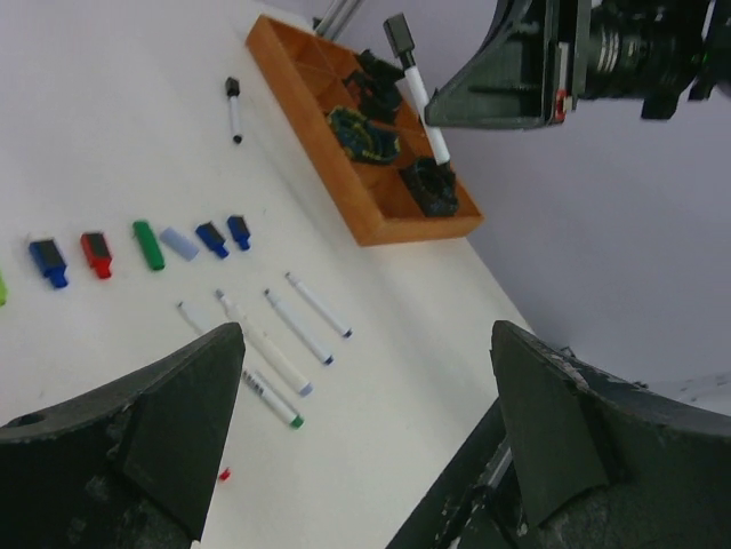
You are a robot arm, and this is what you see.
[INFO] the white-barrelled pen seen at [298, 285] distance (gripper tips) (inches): 11.3
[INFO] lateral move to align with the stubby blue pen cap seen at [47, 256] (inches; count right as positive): -8.1
